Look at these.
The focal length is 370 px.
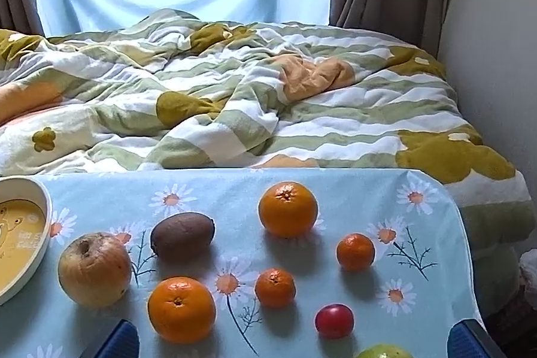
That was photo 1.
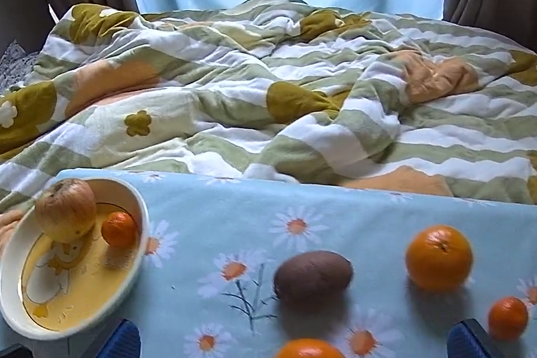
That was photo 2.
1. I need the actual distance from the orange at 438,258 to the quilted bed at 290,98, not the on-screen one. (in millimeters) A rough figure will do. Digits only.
553
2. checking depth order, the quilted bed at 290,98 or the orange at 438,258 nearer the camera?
orange
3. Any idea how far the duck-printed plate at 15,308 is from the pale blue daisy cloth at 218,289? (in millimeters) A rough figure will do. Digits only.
231
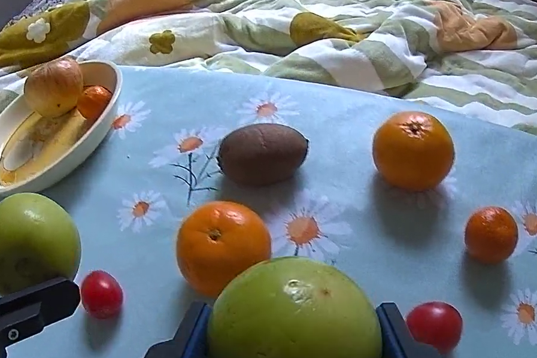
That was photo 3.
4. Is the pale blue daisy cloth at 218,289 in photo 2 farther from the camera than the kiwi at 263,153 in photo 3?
Yep.
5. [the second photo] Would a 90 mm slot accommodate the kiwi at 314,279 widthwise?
Yep.
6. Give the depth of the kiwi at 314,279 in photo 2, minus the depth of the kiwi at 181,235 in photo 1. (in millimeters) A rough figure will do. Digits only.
-53
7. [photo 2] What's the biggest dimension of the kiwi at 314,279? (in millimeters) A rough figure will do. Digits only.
67
